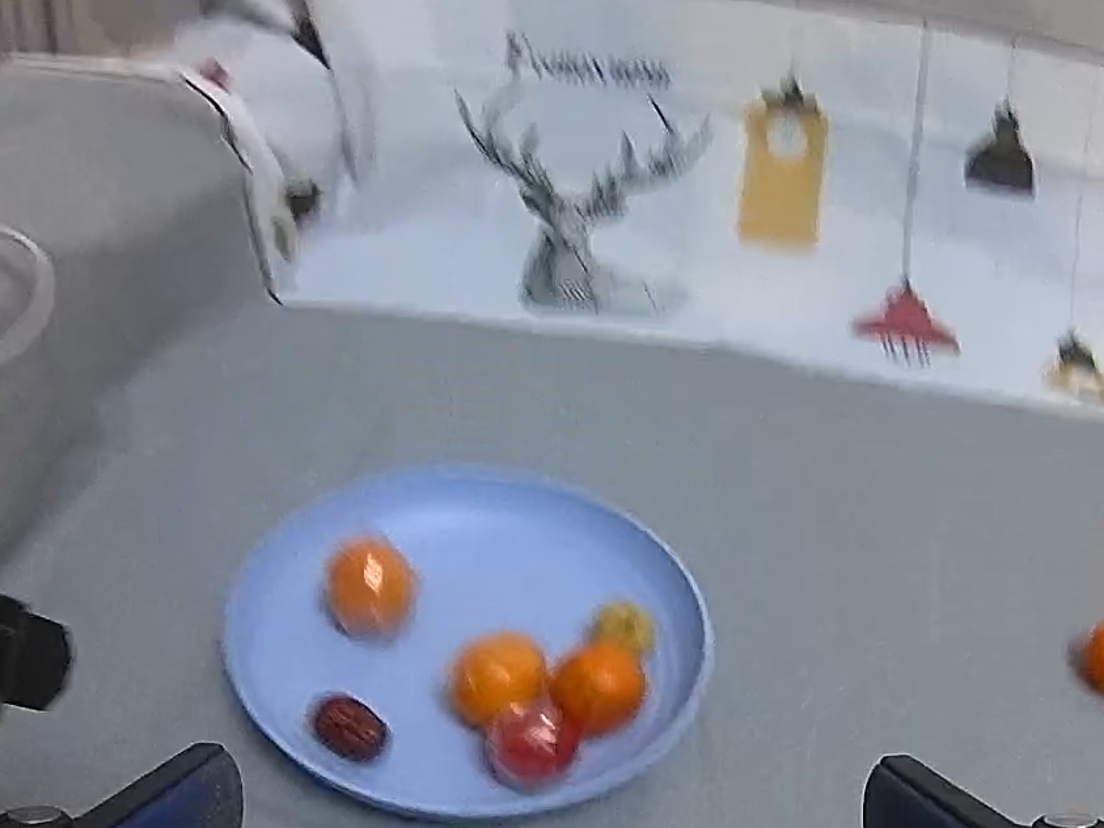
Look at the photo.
> Give an estimate of the distance between the plastic-wrapped red fruit at pixel <531, 747> and the blue plate at pixel <508, 552>. Measure in inches. Leave out the unit.
5.0
> I'm about to grab the plastic-wrapped red fruit at pixel <531, 747>. How wide is it (inches)? Leave out the unit.
1.2
> How wide is the blue plate at pixel <508, 552>, so I know how far to open the claw (inches)? Leave out the unit.
7.7
> I'm trying to figure out if the plastic-wrapped red fruit at pixel <531, 747> or the blue plate at pixel <508, 552> is closer to the camera. Which?
plastic-wrapped red fruit
